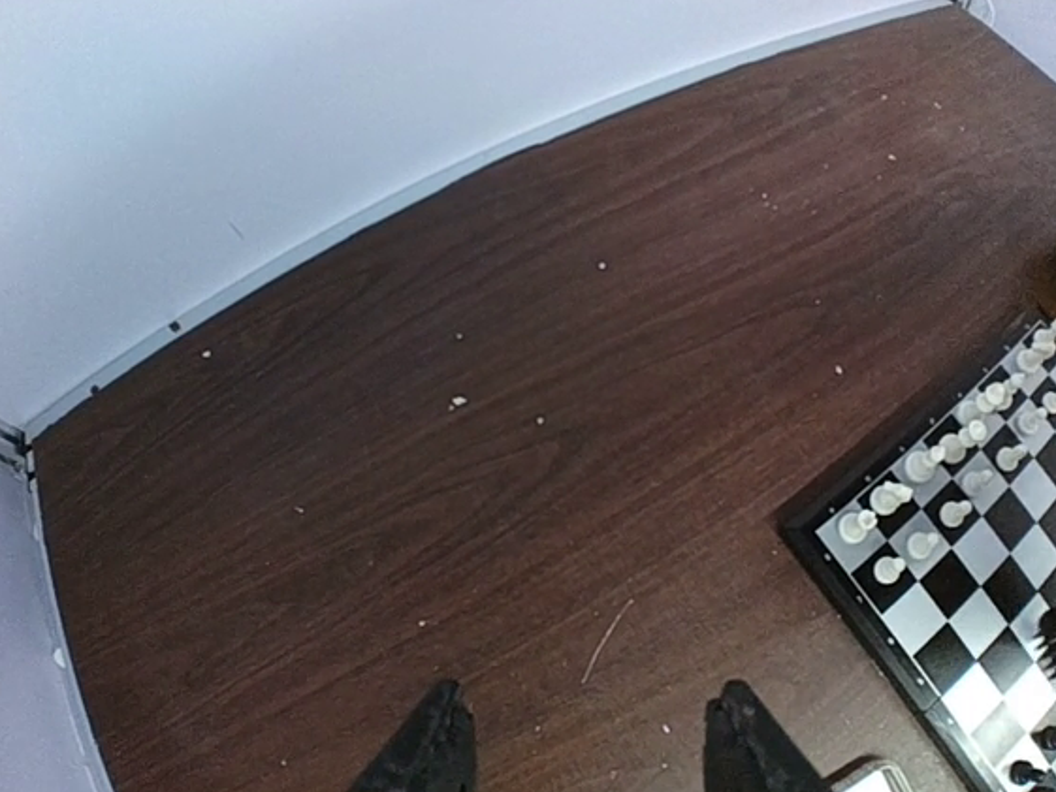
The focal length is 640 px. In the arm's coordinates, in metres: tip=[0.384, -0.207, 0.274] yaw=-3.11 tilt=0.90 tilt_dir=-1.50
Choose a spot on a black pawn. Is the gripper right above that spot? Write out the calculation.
Black pawn: pixel (1024, 774)
Where the gripper would land: (613, 692)
Gap right in the picture ≈ 0.246 m
Gap up in the picture ≈ -0.079 m
Picture right, in the arm's axes = (cos(yaw), sin(yaw)) = (cos(-3.11), sin(-3.11)) = (-1.000, -0.032)
Picture up, in the arm's axes = (-sin(yaw), cos(yaw)) = (0.032, -1.000)
Move = gap right * picture right + gap up * picture up = 0.246 * (-1.000, -0.032) + (-0.079) * (0.032, -1.000) = (-0.249, 0.071) m
Goal = tip + move = (0.384, -0.207) + (-0.249, 0.071) = (0.135, -0.136) m
Length of the move = sqrt((-0.249)^2 + 0.071^2) = 0.259 m
Lined up (within 0.02 m)? 0.259 >= 0.02, so no
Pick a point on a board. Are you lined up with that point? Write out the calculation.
Board: pixel (949, 633)
Where the gripper would land: (613, 692)
Gap right in the picture ≈ 0.199 m
Gap up in the picture ≈ 0.018 m
Picture right, in the arm's axes = (cos(yaw), sin(yaw)) = (cos(-3.11), sin(-3.11)) = (-1.000, -0.032)
Picture up, in the arm's axes = (-sin(yaw), cos(yaw)) = (0.032, -1.000)
Move = gap right * picture right + gap up * picture up = 0.199 * (-1.000, -0.032) + 0.018 * (0.032, -1.000) = (-0.198, -0.024) m
Goal = tip + move = (0.384, -0.207) + (-0.198, -0.024) = (0.186, -0.231) m
Length of the move = sqrt((-0.198)^2 + (-0.024)^2) = 0.199 m
Lined up (within 0.02 m)? 0.199 >= 0.02, so no
